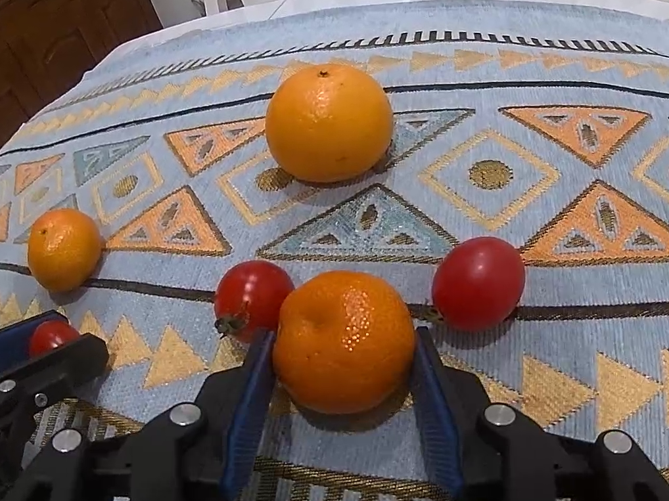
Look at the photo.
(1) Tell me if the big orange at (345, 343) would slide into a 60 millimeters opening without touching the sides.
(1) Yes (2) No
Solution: (1) Yes
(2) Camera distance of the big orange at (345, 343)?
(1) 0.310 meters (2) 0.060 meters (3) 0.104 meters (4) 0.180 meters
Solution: (3) 0.104 meters
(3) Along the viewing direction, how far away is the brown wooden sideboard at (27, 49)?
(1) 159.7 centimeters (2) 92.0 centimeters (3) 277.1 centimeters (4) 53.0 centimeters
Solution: (2) 92.0 centimeters
